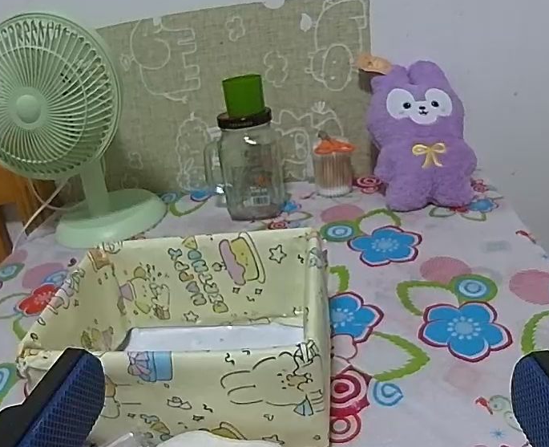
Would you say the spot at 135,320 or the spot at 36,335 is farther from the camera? the spot at 135,320
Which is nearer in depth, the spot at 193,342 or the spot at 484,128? the spot at 193,342
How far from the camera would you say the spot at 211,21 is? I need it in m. 0.686 meters
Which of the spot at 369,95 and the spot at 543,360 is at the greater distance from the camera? the spot at 369,95
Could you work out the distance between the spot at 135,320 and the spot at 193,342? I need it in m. 0.063 meters
